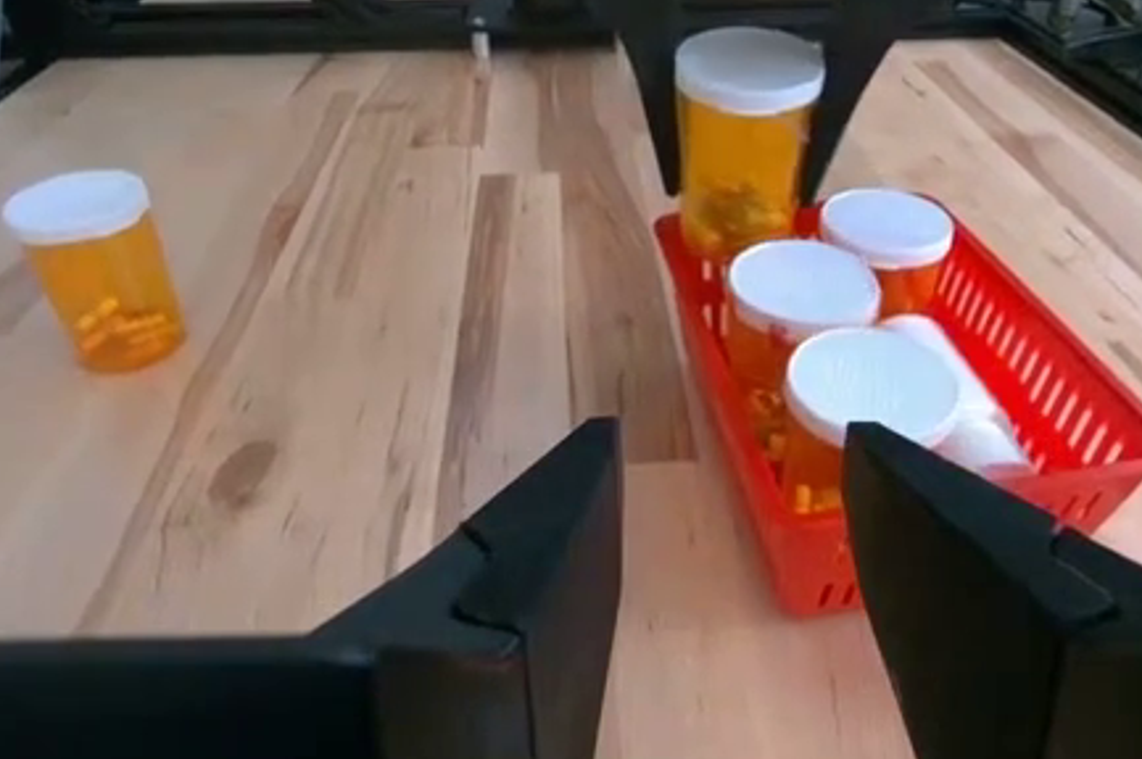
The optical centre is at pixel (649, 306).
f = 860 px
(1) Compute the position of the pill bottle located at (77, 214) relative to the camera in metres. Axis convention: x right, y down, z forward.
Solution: -0.205, -0.032, 0.297
